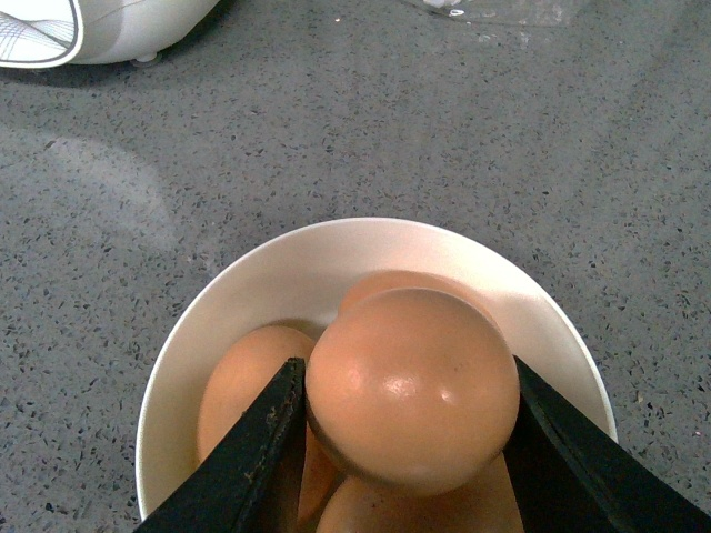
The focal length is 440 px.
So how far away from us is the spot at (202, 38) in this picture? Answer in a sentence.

From the viewpoint of this photo, the spot at (202, 38) is 280 millimetres away.

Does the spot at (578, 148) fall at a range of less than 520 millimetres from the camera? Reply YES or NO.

YES

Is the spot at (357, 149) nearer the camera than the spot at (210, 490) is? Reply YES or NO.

NO

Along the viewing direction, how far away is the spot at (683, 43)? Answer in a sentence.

Seen from the camera, the spot at (683, 43) lies at a depth of 278 millimetres.

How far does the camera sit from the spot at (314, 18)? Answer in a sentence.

From the look of it, the spot at (314, 18) is 293 millimetres from the camera.

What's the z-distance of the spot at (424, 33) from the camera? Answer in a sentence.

From where the picture was taken, the spot at (424, 33) is about 284 millimetres away.

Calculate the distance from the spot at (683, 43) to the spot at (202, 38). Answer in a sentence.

The spot at (683, 43) and the spot at (202, 38) sit about 305 millimetres from each other.

